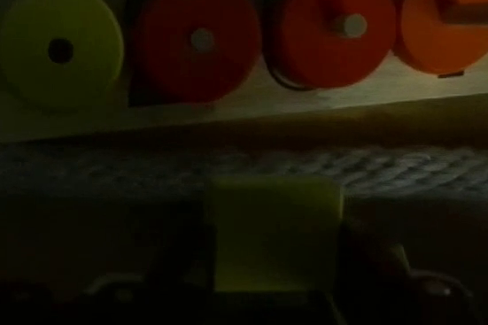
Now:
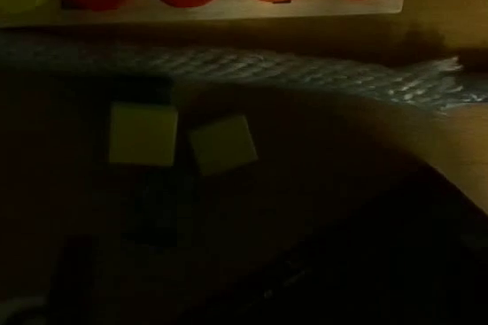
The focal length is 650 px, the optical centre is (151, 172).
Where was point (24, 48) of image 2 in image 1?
[74, 168]
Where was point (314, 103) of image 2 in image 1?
out of view
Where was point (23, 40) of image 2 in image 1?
[72, 156]
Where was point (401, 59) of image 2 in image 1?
out of view
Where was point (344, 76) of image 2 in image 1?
out of view
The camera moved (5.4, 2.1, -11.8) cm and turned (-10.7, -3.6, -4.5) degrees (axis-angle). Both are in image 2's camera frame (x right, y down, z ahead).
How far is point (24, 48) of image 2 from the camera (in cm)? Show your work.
Match in image 1: (74, 168)
Lens distortion: small
Without the rotation = (74, 168) rotated by (10.7, 3.6, 4.5) degrees = (120, 41)
Shift in x = 120 - 24 = 96 px
Pixels from centre = 120 - 151 = -31 px
Depth = (focal length * move right - pixels from centre * move ahead) / shift = (650 * 5.4 - (-31) * (-11.8)) / 96 = (3510 - 365.8) / 96 = 3144.2 / 96 = 32.8 cm
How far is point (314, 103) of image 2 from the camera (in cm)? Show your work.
Match in image 1: out of view, so can't triangulate
Estimated depth: about 35.5 cm
